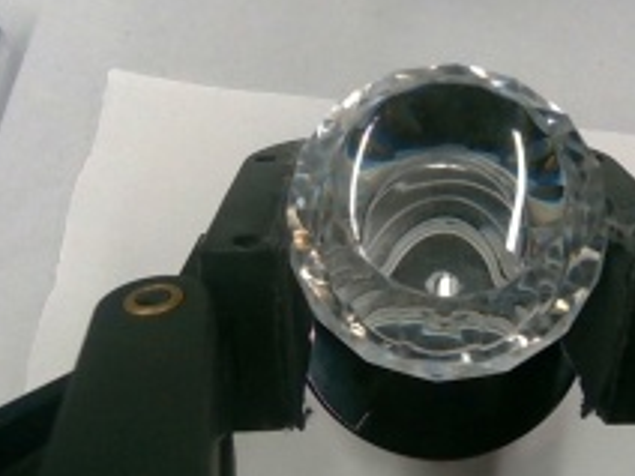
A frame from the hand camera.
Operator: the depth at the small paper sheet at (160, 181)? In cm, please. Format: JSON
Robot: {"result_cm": 14.3}
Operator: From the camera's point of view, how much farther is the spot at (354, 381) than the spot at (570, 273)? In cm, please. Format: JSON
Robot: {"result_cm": 2.8}
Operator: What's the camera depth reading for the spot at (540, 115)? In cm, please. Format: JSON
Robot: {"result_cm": 7.4}
